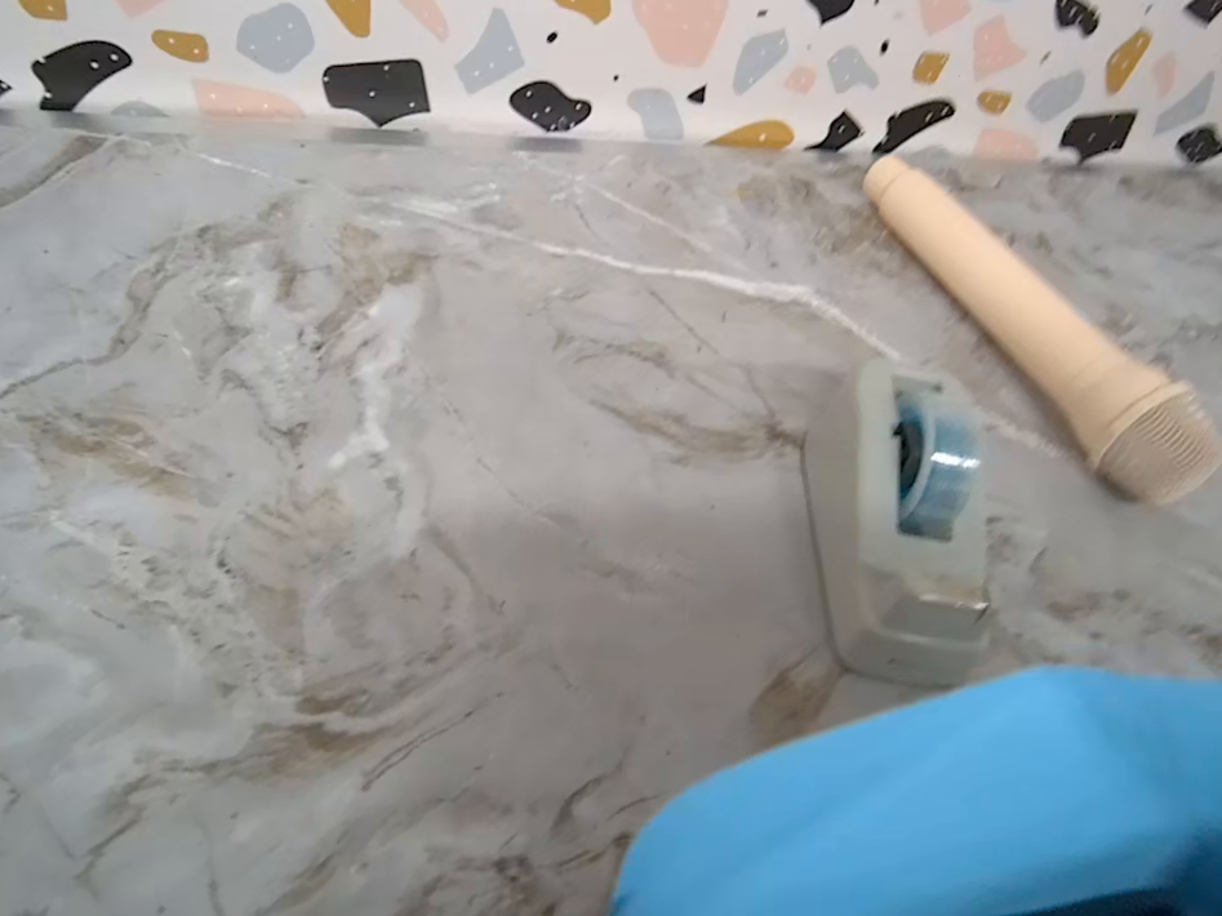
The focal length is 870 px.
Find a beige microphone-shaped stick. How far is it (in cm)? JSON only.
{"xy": [1146, 434], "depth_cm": 38.4}
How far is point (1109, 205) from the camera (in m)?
0.569
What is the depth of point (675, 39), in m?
0.507
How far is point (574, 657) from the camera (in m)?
0.310
